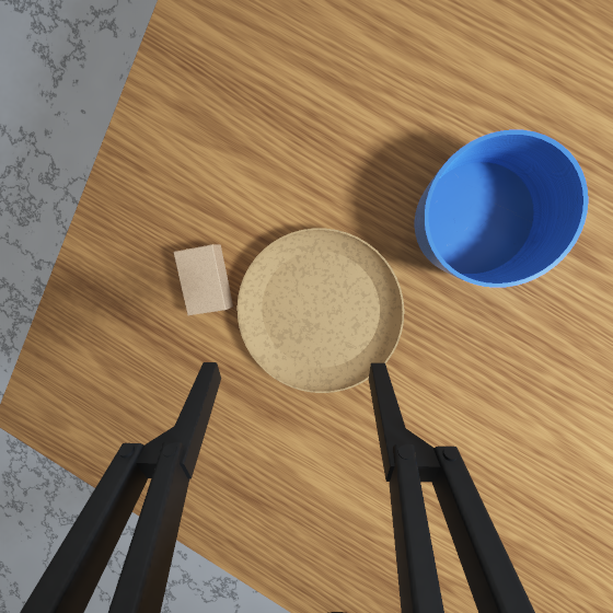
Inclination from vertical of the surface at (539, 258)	4 deg
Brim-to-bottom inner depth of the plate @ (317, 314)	0.016m
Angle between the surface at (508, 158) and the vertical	5 deg
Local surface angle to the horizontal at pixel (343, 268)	0 deg
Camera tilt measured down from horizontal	78 deg
